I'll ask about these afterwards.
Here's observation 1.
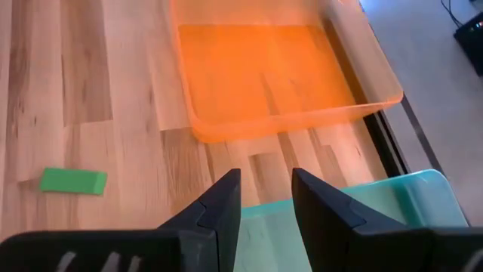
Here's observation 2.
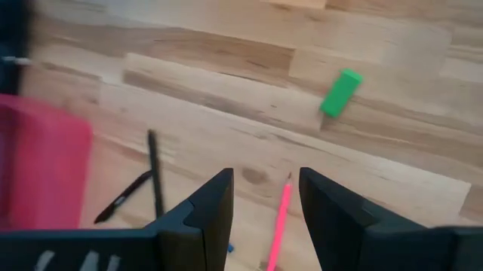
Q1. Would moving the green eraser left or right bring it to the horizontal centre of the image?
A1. left

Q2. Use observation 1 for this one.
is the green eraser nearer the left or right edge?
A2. left

